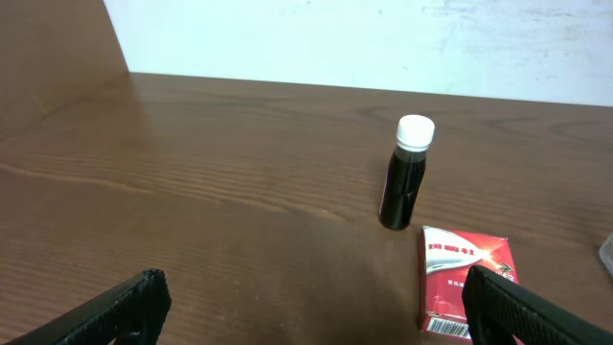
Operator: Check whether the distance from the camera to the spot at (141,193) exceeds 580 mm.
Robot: No
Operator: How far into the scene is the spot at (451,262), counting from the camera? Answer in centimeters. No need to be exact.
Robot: Approx. 24 cm
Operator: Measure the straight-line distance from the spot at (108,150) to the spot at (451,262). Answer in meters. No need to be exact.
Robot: Approx. 0.45 m
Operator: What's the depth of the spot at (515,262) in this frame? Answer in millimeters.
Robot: Approx. 284 mm
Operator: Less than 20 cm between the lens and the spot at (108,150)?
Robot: No
